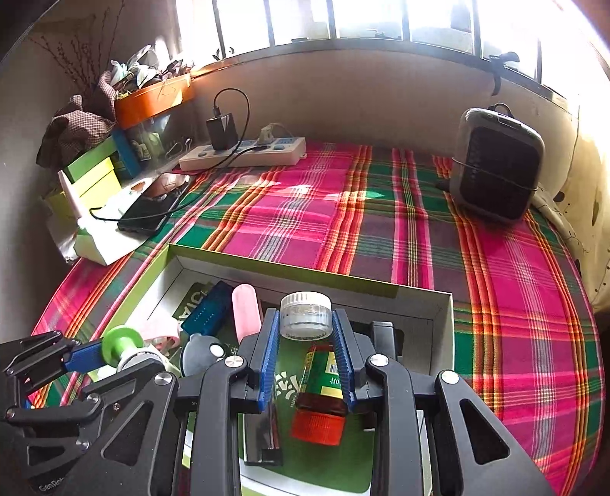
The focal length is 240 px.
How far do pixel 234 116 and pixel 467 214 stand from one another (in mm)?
537

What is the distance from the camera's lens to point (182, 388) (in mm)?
64

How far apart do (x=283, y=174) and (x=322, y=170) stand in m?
0.060

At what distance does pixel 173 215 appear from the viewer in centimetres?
30.3

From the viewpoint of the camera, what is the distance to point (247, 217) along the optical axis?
0.885ft

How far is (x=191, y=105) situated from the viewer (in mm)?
502

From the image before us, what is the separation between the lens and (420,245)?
0.216m

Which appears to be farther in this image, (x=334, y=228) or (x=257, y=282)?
(x=334, y=228)

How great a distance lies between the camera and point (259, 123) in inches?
19.46

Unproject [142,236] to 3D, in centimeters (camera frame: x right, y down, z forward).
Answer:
(-22.2, -1.8, 27.0)

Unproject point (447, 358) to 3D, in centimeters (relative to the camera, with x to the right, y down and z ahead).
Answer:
(8.3, 6.3, 10.8)

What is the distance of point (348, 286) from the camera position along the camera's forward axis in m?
0.156

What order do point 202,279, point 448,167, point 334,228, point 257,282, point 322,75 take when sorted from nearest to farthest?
1. point 257,282
2. point 202,279
3. point 334,228
4. point 448,167
5. point 322,75

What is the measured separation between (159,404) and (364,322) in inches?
5.67

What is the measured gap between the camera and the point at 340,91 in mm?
388

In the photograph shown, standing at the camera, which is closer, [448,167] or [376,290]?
[376,290]

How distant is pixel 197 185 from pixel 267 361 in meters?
0.368

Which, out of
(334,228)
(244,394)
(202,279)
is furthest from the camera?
(334,228)

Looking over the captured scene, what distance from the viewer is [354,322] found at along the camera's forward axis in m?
0.164

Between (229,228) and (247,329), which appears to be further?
(229,228)

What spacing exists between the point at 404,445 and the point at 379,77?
48.7cm

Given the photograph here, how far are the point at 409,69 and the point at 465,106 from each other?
4.77 inches

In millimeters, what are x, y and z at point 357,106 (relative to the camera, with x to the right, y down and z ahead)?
(103, -277, 395)
